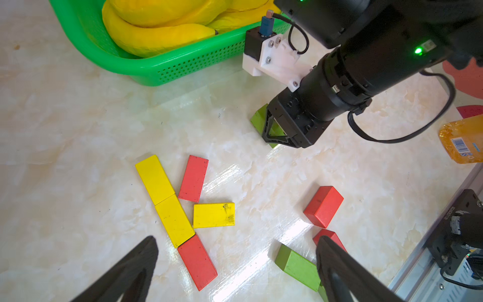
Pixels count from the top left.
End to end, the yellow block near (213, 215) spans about 5.9 centimeters.
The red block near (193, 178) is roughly 2.9 centimeters across.
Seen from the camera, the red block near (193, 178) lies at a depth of 24.7 centimeters.
